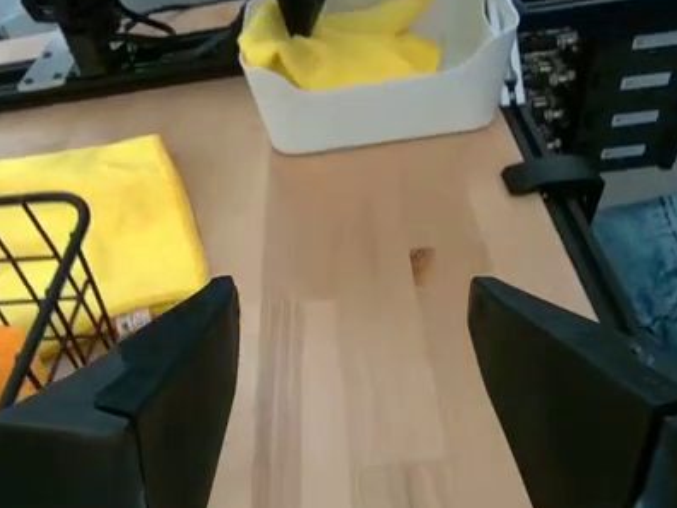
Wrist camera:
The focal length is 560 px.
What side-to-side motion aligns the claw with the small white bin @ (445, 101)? 9.2 centimeters right
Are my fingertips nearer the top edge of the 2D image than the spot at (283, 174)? no
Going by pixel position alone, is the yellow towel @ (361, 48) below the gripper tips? no
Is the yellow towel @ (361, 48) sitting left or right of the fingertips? right
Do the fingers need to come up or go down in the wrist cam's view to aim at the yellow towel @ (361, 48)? up
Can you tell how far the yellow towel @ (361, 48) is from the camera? around 39.0 centimeters
